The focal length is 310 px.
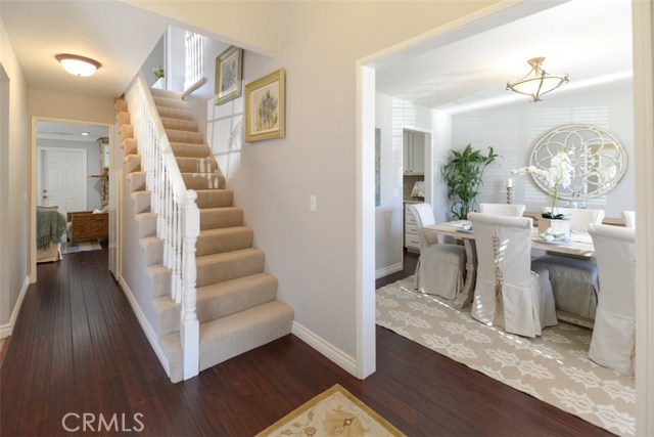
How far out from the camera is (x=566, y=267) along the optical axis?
282 cm

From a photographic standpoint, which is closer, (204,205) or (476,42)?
(476,42)

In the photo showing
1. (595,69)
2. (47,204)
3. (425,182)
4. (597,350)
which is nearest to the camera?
(597,350)

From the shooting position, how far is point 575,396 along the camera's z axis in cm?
183

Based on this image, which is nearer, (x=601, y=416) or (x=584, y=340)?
(x=601, y=416)

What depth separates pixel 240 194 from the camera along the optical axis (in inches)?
135

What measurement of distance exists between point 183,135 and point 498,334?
4.28 m

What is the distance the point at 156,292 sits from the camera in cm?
237

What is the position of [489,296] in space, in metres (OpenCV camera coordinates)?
(1.45, 0.69, 2.74)

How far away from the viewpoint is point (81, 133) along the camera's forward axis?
753 centimetres

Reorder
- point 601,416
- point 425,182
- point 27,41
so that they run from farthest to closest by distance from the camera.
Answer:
point 425,182, point 27,41, point 601,416

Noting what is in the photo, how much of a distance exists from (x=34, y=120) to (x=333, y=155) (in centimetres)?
432

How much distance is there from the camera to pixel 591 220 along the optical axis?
3334mm

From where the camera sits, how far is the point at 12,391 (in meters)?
1.86

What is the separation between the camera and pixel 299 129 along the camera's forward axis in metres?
2.45

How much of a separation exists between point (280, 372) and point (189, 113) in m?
4.19

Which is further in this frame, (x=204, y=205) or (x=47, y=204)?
(x=47, y=204)

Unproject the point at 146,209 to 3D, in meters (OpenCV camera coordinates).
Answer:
(-1.78, -0.09, 3.03)

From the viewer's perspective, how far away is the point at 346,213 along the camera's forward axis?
210 centimetres

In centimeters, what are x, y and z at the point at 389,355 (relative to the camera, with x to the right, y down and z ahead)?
(47, 102, 230)

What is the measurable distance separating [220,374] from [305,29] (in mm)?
2576

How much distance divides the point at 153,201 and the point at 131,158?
33.4 inches

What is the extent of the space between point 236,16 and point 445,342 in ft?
9.93
